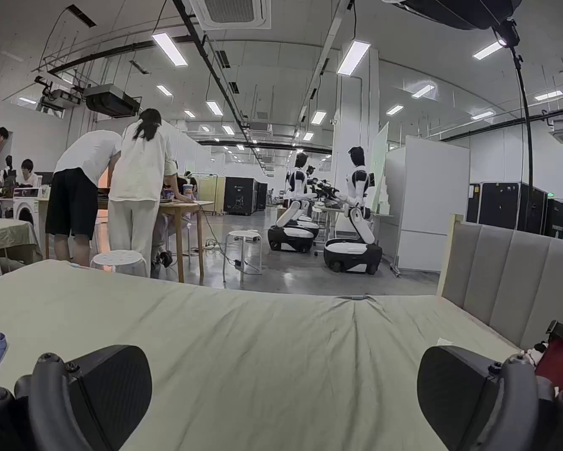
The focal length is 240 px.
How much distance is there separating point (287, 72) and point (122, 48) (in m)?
4.58

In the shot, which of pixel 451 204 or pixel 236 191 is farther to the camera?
pixel 236 191

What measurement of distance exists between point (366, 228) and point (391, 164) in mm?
1193

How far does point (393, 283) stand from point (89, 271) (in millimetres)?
2746

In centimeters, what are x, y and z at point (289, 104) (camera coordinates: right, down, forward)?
(24.8, -420.1, 768.8)

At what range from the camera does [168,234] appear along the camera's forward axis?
2417mm

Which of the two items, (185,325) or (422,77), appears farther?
(422,77)

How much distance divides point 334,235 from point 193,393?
3.43m

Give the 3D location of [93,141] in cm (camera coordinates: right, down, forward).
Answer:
(-145.1, -65.2, 141.1)

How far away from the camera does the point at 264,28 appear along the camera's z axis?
266.0cm

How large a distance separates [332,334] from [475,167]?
316.65 inches

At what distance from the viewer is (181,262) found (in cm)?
171.1

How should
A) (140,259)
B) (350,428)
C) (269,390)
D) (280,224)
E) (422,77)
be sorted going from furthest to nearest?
(422,77)
(280,224)
(140,259)
(269,390)
(350,428)

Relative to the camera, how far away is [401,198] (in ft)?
9.34

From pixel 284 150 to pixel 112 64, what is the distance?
6.39m

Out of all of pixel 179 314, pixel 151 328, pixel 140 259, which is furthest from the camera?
pixel 140 259

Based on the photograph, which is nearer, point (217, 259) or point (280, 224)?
point (217, 259)

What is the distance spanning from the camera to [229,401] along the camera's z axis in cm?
35.8

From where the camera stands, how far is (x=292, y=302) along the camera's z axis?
83.4 cm

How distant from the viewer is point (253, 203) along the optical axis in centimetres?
802.7

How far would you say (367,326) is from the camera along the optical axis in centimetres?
66.9

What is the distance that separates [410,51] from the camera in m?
4.40

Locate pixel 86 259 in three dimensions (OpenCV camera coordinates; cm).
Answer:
(-139.2, 23.4, 133.4)
